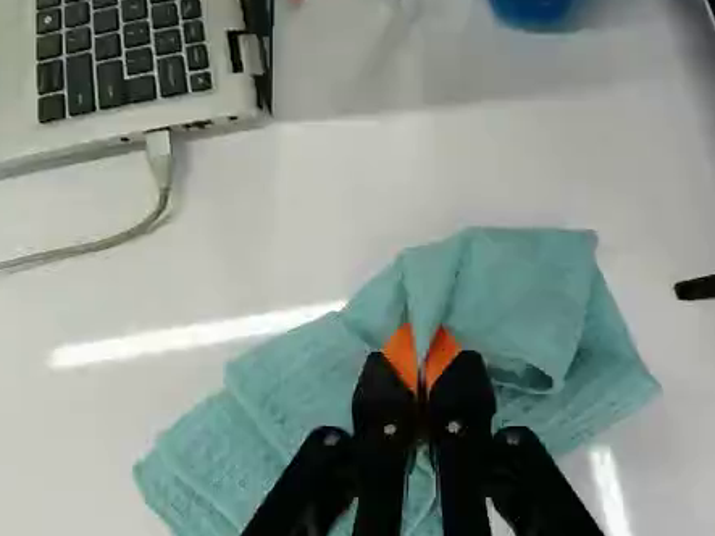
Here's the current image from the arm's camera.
Input: If I'm looking through this camera, how far away is the spot at pixel (228,436), in centimetres?
Output: about 20.2 centimeters
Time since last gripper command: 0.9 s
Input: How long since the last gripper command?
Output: It has been 0.9 s since the last gripper command.
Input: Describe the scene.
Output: A black gripper with orange fingertips is pinching a crumpled teal cloth on a shiny white table. Part of a laptop with a cable plugged into its side is at the upper left. A blue object is partly visible at the top edge.
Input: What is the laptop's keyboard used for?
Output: It is used for typing text and commands into the computer.
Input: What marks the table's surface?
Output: The glossy white surface has bright streaks of reflected light on it.
Input: The green towel seen at (265,397) — depth, in centimetres?
Output: about 19.8 centimeters
